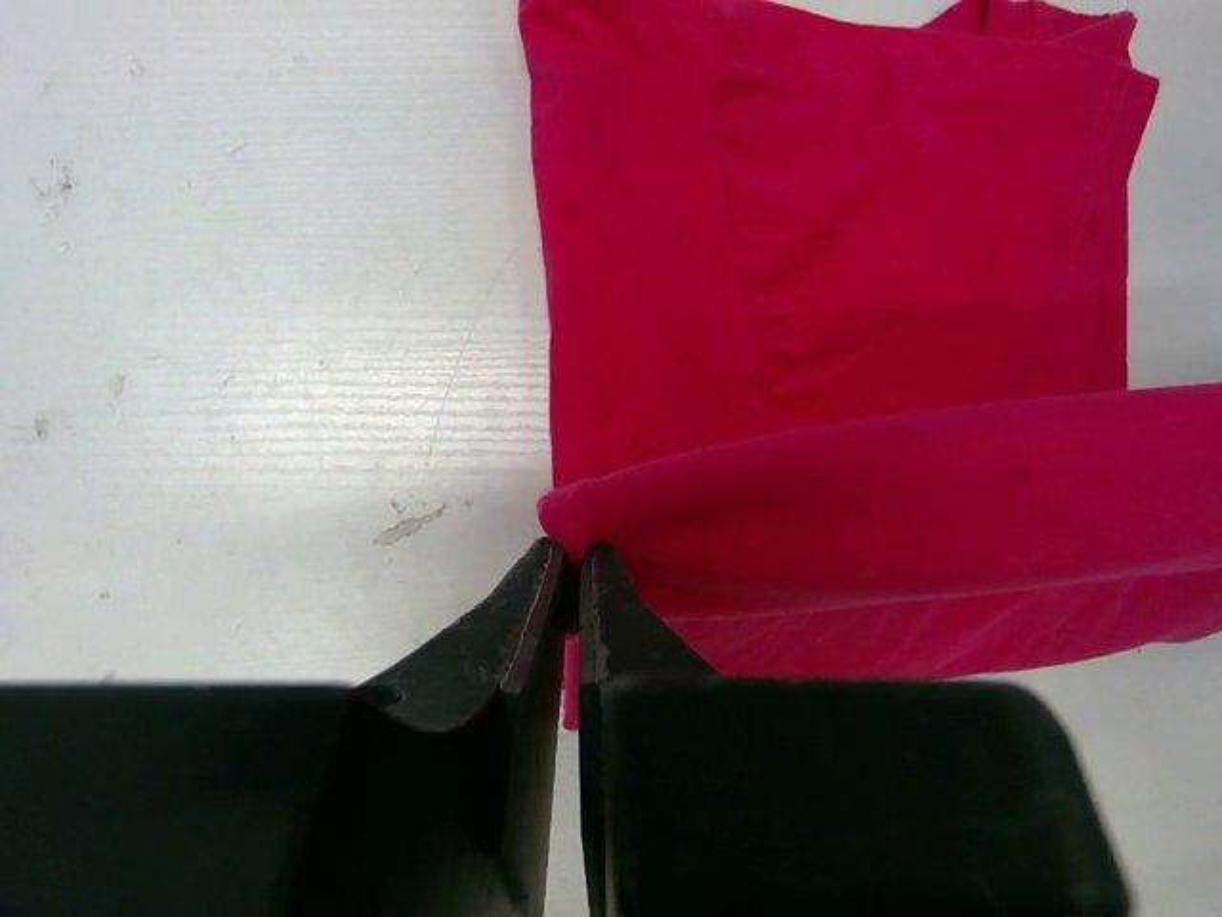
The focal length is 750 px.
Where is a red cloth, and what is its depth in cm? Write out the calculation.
Pixel: (816, 224)
Edges: (555, 342), (1126, 327)
Size in the image = √((1126 - 555)² + (342 - 327)²) = 571 px
True size ≈ 23.2 cm
Distance = focal length · true size / size in the image = 750 · 23.2 / 571 = 30.5 cm
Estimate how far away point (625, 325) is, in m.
0.274
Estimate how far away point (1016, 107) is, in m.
0.293
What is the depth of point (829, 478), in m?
0.160
